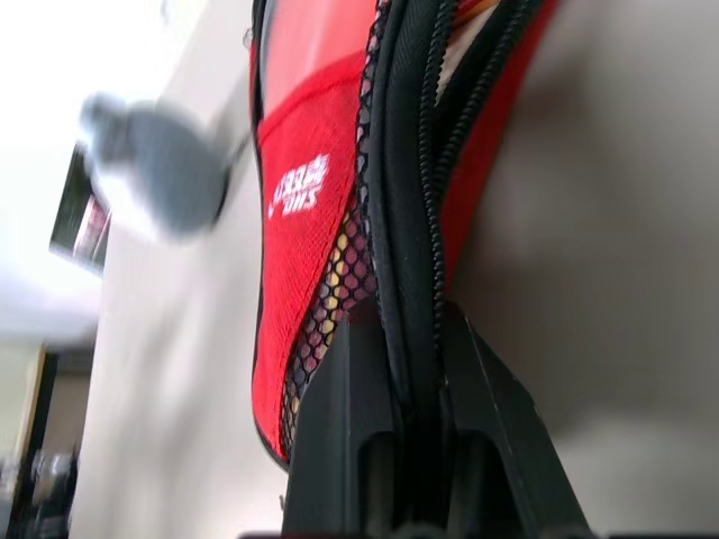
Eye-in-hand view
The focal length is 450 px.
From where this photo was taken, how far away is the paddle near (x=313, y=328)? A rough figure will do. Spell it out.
No paddle visible.
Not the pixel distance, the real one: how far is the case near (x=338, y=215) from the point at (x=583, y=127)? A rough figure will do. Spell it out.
Six centimetres.
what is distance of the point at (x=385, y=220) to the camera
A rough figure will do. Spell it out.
Seven centimetres.
